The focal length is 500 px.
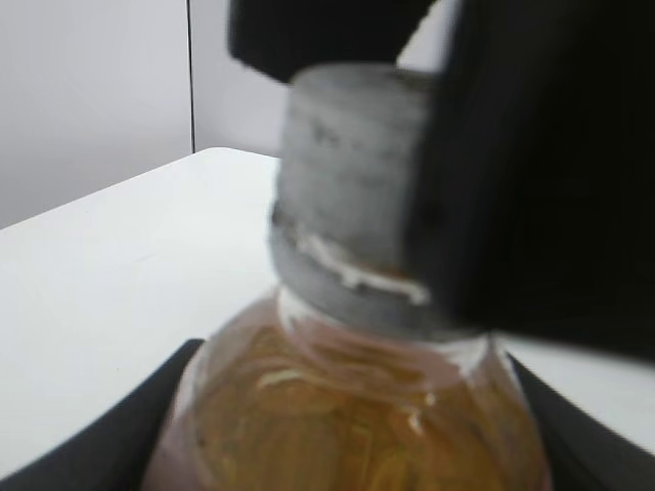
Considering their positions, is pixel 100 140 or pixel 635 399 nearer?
pixel 635 399

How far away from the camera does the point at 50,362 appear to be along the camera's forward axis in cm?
31.9

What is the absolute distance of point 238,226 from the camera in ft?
1.733

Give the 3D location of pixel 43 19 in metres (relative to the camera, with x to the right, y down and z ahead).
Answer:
(-0.318, -0.234, 0.569)

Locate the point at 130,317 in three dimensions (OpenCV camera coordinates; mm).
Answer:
(-144, 65, 370)

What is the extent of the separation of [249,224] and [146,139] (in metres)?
0.315

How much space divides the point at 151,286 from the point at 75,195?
341mm

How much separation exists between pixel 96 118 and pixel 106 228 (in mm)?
243

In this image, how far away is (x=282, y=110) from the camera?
2.468 ft

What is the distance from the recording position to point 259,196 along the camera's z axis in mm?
611

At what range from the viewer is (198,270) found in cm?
44.0

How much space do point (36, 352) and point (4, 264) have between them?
0.421 feet

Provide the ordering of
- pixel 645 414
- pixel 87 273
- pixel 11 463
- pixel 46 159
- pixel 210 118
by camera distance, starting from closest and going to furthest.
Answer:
pixel 11 463
pixel 645 414
pixel 87 273
pixel 46 159
pixel 210 118

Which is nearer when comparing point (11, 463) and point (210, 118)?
point (11, 463)

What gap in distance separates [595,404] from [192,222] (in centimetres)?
39.0

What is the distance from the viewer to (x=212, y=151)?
2.476 feet

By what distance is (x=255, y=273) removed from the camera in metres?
0.447

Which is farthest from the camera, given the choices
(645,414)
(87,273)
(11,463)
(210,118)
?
(210,118)

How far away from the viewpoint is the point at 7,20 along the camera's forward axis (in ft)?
1.757

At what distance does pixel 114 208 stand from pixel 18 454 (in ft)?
1.063

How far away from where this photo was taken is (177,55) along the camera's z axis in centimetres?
75.8

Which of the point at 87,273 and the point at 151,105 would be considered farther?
the point at 151,105

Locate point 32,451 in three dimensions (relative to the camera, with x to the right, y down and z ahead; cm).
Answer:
(-15.0, 11.3, 25.8)
